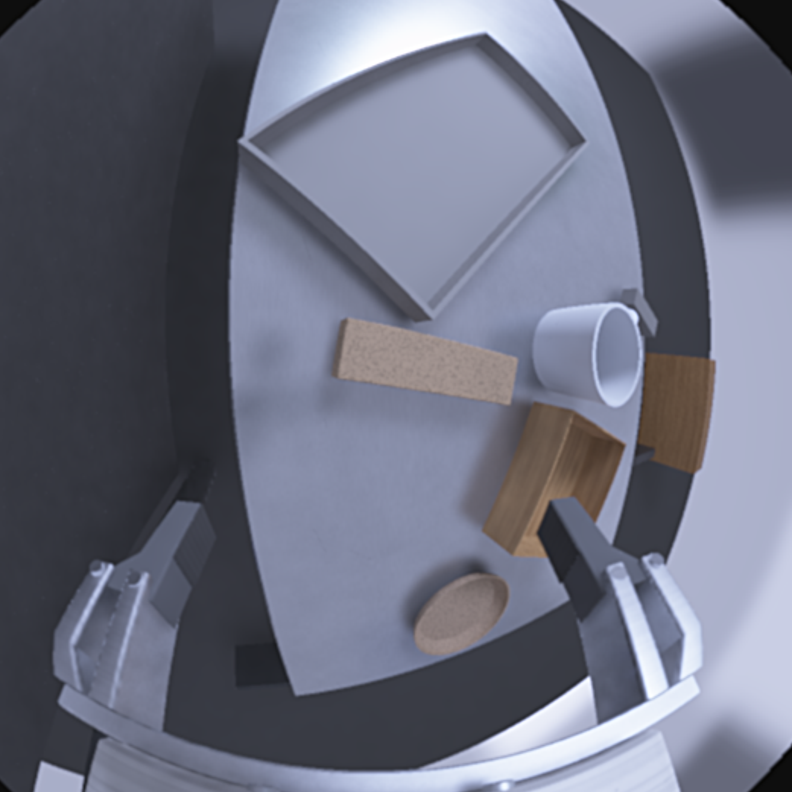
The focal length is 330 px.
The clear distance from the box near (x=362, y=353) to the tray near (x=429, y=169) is 0.010m.
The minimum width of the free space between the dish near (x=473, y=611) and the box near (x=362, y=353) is 0.183m.
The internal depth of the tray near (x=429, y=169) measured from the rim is 0.027m.
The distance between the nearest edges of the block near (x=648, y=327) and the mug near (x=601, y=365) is 0.065m.
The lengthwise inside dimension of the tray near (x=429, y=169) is 0.346m.
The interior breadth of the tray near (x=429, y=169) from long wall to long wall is 0.187m.
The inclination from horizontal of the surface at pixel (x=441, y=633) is 2 deg.
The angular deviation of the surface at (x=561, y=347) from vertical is 2 deg.
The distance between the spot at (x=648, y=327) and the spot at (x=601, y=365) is 0.150m.
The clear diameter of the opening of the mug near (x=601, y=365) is 0.089m.
